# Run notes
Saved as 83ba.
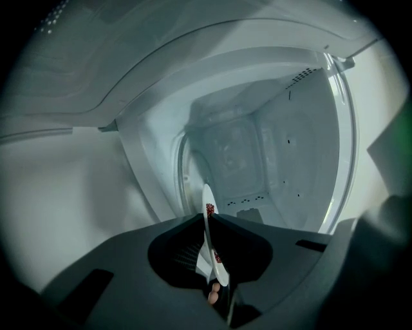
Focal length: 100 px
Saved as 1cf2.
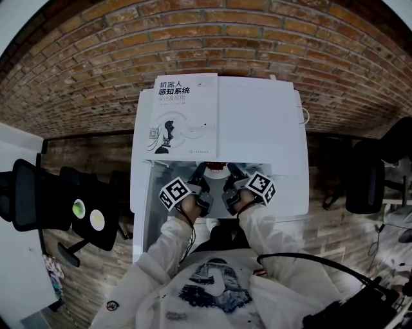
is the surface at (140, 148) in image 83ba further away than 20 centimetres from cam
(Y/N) N
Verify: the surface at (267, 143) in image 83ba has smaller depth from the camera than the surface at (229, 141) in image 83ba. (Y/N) Y
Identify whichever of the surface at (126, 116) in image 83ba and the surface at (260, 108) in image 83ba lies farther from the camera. surface at (260, 108) in image 83ba
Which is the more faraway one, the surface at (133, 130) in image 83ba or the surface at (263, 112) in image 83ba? surface at (263, 112) in image 83ba
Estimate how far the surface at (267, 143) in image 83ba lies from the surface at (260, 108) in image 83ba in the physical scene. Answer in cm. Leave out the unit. 9.8
